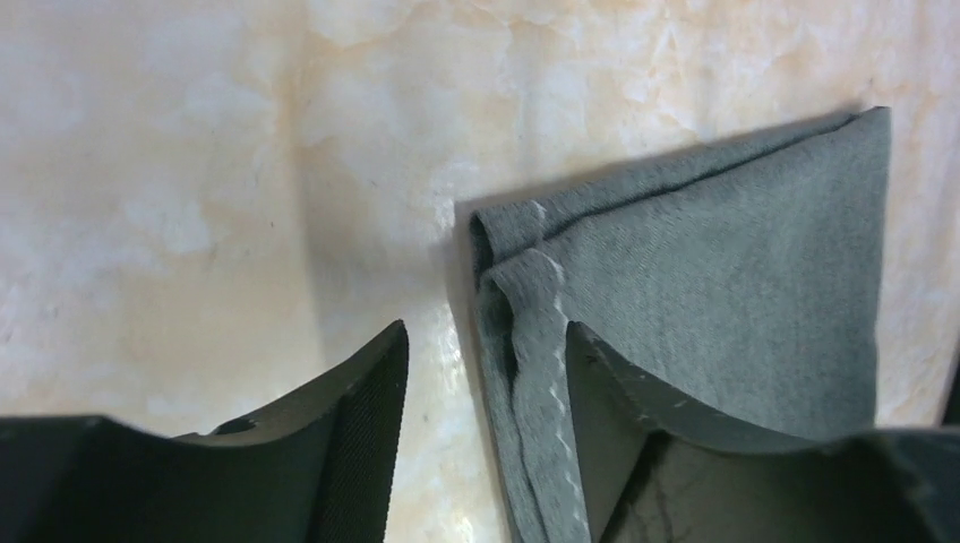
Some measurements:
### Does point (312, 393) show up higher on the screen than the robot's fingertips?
No.

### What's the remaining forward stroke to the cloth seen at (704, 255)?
70 mm.

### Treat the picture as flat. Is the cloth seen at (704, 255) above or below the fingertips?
Above.

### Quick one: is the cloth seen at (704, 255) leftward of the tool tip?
No.

